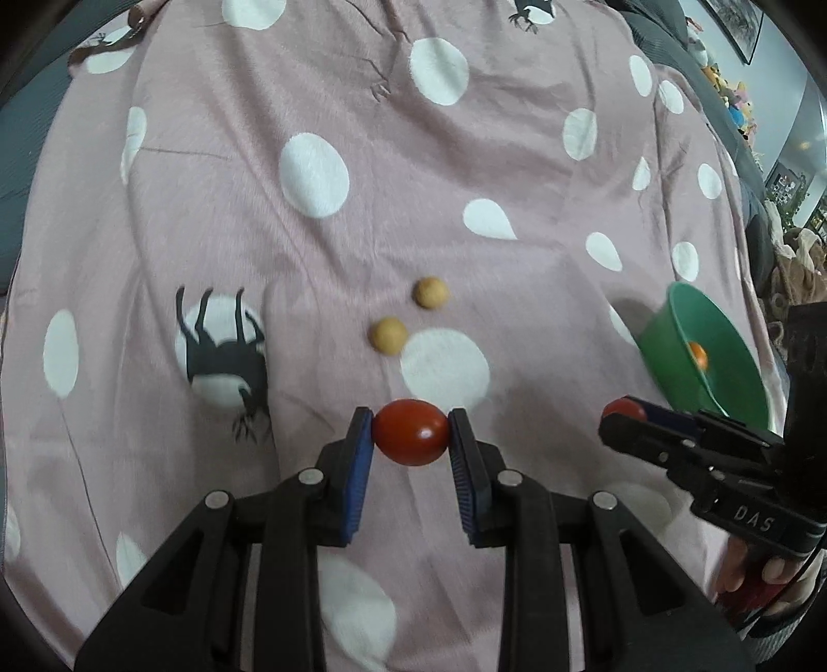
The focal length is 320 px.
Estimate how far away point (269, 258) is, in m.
0.20
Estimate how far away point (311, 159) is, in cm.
21.2
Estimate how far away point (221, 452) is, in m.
0.16
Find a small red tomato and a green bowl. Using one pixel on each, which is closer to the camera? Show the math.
Small red tomato: at (409, 430), depth ≈ 10.6 cm
Green bowl: at (670, 337), depth ≈ 20.9 cm
Compare the depths: 10.6 < 20.9
Closer: small red tomato
